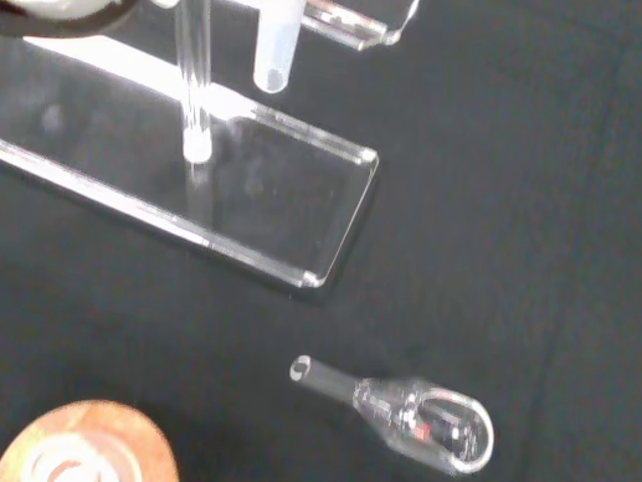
A string stretched from the surface at (176, 379) to the surface at (240, 414) would measure 3.7cm.
From the lens, the surface at (378, 210) is about 44.8cm away.
The surface at (26, 65) lies at a distance from the surface at (378, 210) of about 22.9cm.
From the surface at (636, 63) to the surface at (614, 276) it is 17.3cm.
The surface at (636, 63) lies at roughly 53.1cm from the camera.
Checking the surface at (176, 379) against the surface at (614, 276), the one with less depth is the surface at (176, 379).
